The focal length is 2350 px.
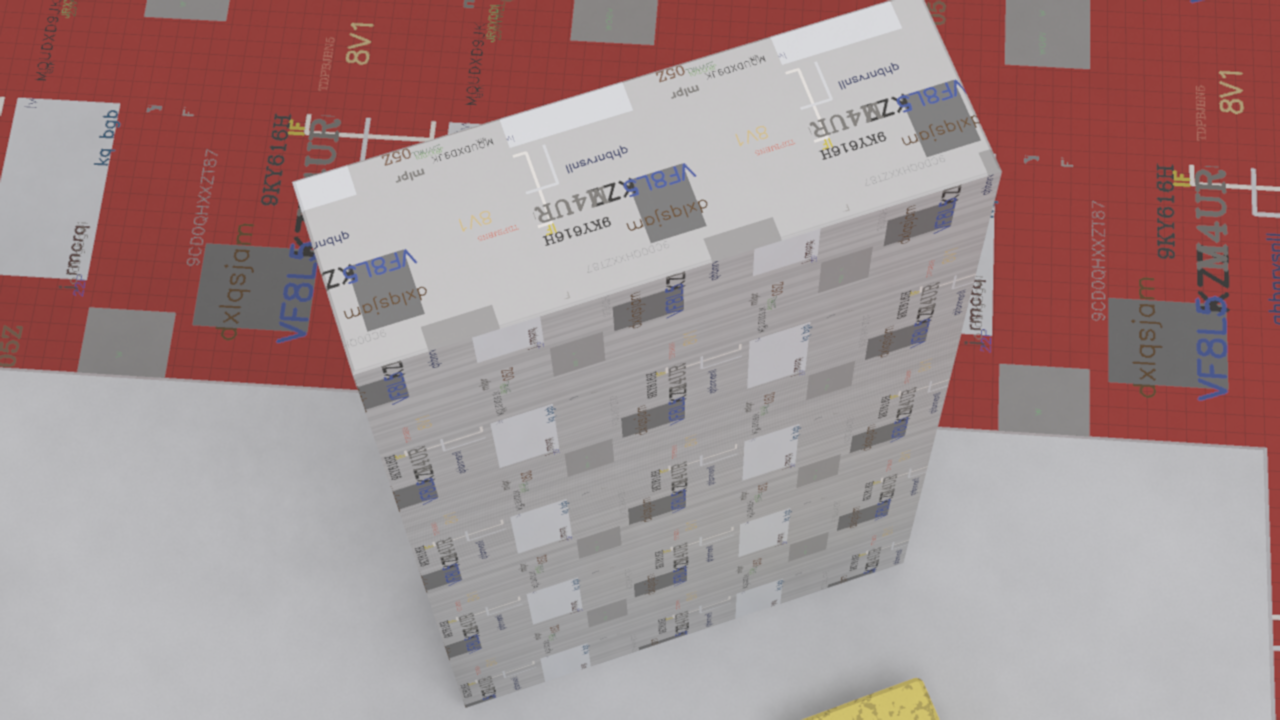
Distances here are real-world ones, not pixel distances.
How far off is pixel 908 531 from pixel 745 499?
0.114 metres

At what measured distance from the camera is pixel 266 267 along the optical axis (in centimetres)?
189.3

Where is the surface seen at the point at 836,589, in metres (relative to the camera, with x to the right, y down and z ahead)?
(0.076, 0.089, 0.908)

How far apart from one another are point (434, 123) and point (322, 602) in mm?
1073

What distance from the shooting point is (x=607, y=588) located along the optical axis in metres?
0.820

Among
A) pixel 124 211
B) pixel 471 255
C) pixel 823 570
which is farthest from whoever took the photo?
pixel 124 211

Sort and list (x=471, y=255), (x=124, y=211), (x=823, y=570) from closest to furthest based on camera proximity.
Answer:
1. (x=471, y=255)
2. (x=823, y=570)
3. (x=124, y=211)

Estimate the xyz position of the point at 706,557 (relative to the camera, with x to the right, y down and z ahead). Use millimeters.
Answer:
(23, 69, 825)

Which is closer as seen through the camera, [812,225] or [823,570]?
[812,225]

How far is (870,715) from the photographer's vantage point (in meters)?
0.856

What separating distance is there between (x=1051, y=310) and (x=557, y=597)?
1.117 meters

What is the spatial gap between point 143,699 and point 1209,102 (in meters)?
1.275

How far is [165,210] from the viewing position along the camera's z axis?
1.916 m

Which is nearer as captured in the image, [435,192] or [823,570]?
[435,192]

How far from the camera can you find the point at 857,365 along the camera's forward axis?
0.709m

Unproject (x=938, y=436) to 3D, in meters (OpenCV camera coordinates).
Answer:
(0.118, 0.030, 0.933)

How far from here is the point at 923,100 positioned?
62.7cm

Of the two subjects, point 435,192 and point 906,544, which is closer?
point 435,192

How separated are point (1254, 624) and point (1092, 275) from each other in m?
0.998

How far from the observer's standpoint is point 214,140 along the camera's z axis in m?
1.941

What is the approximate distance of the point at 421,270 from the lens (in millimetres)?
610

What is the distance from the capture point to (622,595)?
832mm

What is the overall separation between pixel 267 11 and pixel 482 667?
1234 millimetres
